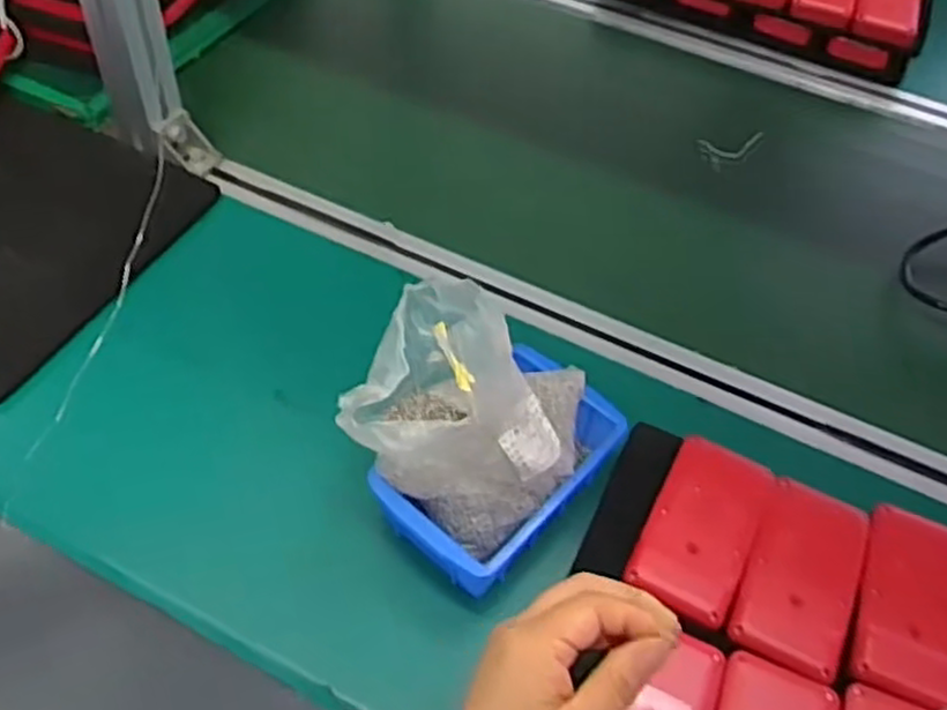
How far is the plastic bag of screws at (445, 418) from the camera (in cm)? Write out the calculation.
Edge pixels: (391, 316), (573, 470)
True size ~ 13.7 cm
Size in the image = sqrt((573 - 391)**2 + (470 - 316)**2) = 238 px
Focal length ~ 860 px
Depth = focal length * true size / size in the image = 860 * 13.7 / 238 = 49.5 cm
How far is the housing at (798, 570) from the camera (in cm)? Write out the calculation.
Edge pixels: (833, 498), (777, 664)
True size ~ 10.4 cm
Size in the image = sqrt((833 - 777)**2 + (664 - 498)**2) = 175 px
Depth = focal length * true size / size in the image = 860 * 10.4 / 175 = 51.1 cm
